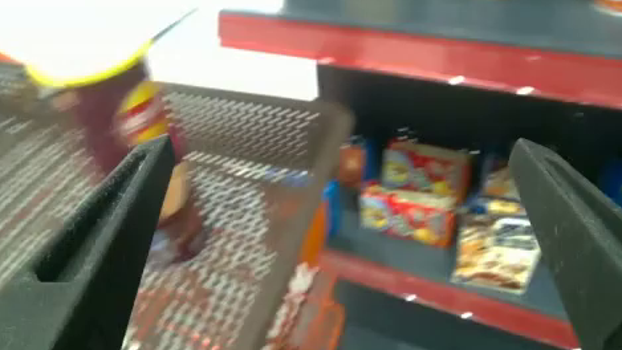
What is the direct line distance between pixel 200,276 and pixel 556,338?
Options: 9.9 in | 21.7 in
21.7 in
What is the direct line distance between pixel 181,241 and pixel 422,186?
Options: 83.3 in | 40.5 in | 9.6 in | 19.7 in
19.7 in
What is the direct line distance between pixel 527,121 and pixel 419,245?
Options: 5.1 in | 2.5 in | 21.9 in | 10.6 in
10.6 in
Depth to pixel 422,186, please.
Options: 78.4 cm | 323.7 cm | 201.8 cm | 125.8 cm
78.4 cm
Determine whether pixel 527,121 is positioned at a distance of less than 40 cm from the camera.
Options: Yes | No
No
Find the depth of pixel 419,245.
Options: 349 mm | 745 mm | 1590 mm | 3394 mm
745 mm
